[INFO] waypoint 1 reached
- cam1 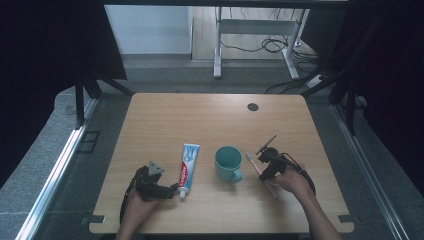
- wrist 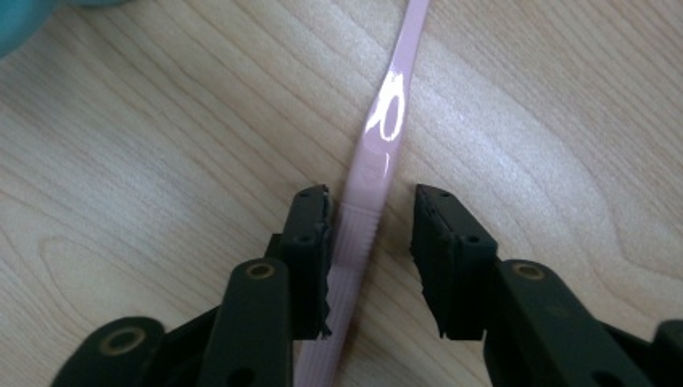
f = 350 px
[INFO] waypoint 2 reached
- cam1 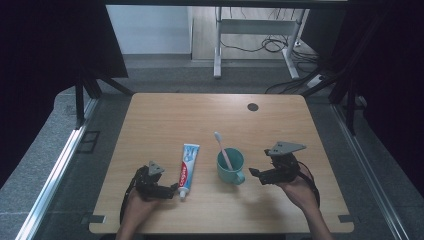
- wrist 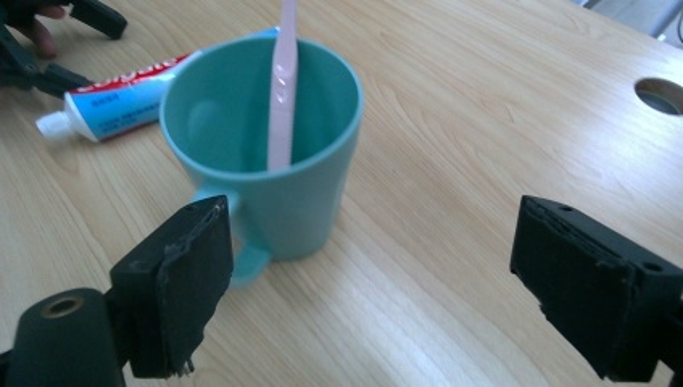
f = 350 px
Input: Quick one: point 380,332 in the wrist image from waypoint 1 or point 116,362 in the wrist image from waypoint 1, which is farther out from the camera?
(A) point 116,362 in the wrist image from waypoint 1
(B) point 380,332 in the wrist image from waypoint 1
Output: (B)
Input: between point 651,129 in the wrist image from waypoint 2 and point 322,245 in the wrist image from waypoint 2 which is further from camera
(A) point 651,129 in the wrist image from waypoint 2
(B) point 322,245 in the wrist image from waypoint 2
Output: (A)
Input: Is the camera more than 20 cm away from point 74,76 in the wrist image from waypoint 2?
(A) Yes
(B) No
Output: (A)
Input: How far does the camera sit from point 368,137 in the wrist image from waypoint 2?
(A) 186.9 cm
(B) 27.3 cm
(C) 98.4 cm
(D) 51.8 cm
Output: (B)
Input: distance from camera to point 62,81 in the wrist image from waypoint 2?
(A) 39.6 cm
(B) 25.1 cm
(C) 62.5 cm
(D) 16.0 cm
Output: (B)
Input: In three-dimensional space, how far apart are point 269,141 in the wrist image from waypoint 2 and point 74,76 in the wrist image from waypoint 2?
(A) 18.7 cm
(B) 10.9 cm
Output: (A)
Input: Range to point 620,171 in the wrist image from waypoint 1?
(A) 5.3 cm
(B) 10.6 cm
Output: (B)
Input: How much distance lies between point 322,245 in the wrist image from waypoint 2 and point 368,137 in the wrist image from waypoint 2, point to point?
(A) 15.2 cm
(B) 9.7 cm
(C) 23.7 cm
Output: (B)
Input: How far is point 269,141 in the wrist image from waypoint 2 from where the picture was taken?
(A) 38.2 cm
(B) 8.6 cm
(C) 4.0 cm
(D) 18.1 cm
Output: (D)
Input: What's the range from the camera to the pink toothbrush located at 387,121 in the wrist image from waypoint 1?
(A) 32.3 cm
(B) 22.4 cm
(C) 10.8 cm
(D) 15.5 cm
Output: (C)
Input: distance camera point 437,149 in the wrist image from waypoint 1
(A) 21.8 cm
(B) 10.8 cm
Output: (B)
